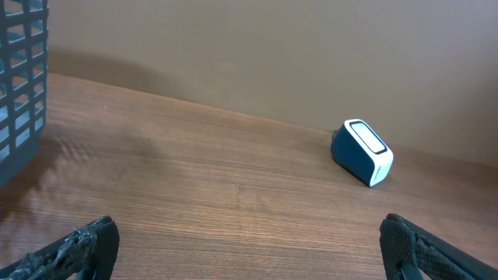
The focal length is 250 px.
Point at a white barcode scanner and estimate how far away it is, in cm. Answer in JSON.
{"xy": [362, 154], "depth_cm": 48.3}
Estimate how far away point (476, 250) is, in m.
0.412
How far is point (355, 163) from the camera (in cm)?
50.2
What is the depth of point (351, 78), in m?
0.615
